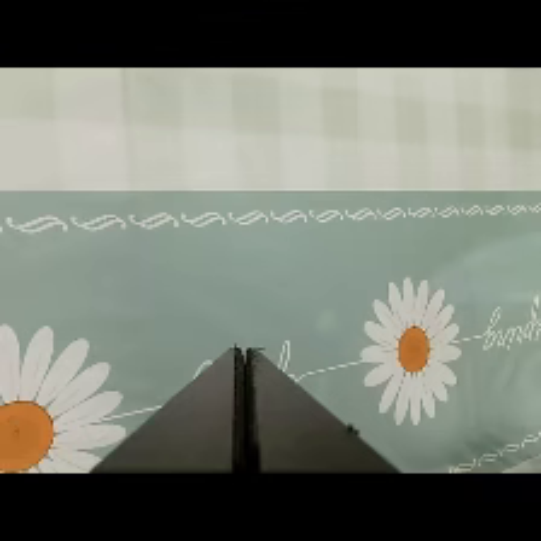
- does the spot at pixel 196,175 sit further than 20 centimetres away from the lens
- yes
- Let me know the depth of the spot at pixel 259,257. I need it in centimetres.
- 40 centimetres
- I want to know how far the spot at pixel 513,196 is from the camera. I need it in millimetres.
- 555 millimetres
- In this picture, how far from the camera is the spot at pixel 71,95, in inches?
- 13 inches
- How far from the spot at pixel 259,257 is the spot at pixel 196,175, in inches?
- 3 inches
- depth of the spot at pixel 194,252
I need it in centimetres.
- 37 centimetres
